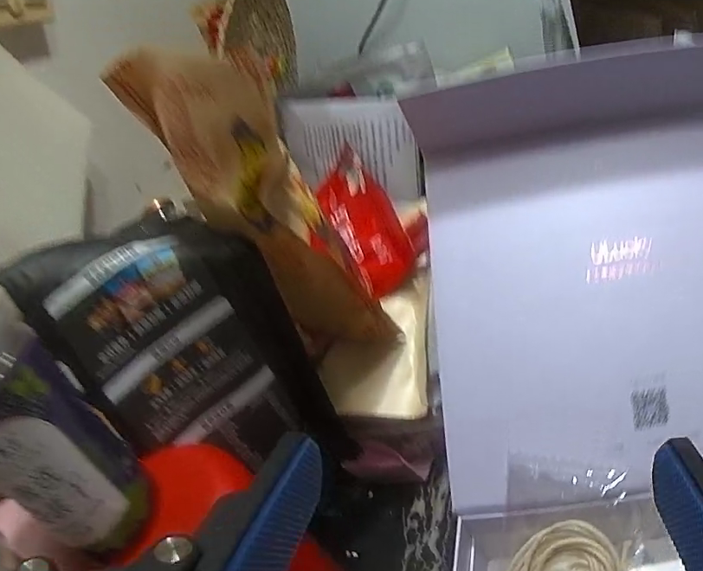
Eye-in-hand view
Okay, pixel (251, 119) versus pixel (366, 419): which one's closer to the camera?
=> pixel (251, 119)
Okay, pixel (317, 171) versus pixel (405, 37): which one's closer to the camera?
=> pixel (317, 171)
Okay, pixel (418, 125) versus pixel (81, 538): which one's closer to the camera?
=> pixel (81, 538)
What's the distance from my viewpoint to pixel (431, 503)?
=> 34.2 cm
